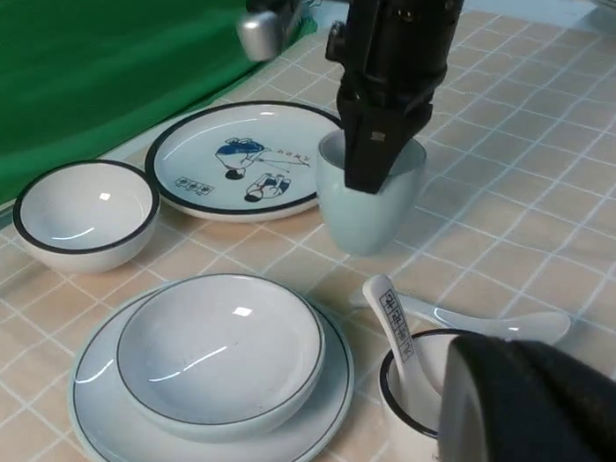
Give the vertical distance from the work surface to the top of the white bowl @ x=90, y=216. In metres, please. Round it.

0.05 m.

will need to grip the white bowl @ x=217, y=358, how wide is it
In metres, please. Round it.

0.13 m.

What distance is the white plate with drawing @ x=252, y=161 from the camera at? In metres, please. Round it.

0.73 m.

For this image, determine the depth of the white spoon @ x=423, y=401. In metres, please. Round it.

0.44 m.

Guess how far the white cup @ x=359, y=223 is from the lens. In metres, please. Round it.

0.53 m.

